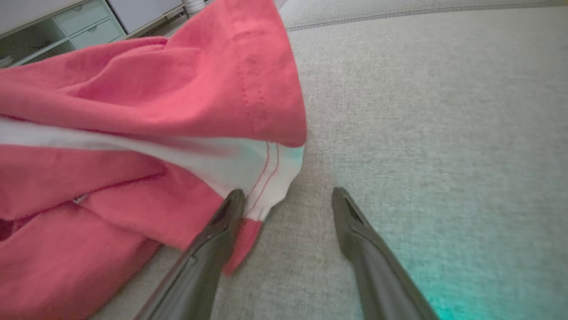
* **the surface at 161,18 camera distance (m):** 2.09
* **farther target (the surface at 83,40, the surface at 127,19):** surface at 127,19
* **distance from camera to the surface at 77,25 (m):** 1.49
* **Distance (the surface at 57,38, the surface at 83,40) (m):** 0.17
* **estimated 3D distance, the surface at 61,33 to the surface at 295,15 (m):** 2.01
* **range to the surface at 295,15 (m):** 0.45
